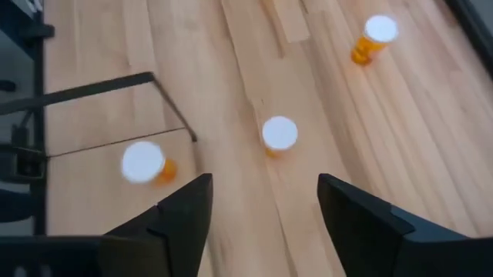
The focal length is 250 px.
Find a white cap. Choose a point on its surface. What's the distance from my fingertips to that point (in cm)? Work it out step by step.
Where the fingertips would meet: pixel (268, 183), depth ≈ 10.9 cm
White cap: pixel (144, 158), depth ≈ 26.9 cm
Ahead = object depth - fingertip depth = 26.9 - 10.9 = 16.0 cm
Right of the fingertips ≈ -11.8 cm
Down from the fingertips ≈ 0.1 cm
Distance = sqrt(ahead^2 + right^2 + down^2) = sqrt(16.0^2 + (-11.8)^2 + 0.1^2) = 19.9 cm
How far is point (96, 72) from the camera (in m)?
0.43
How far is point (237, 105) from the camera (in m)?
0.40
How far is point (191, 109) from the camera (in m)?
0.40
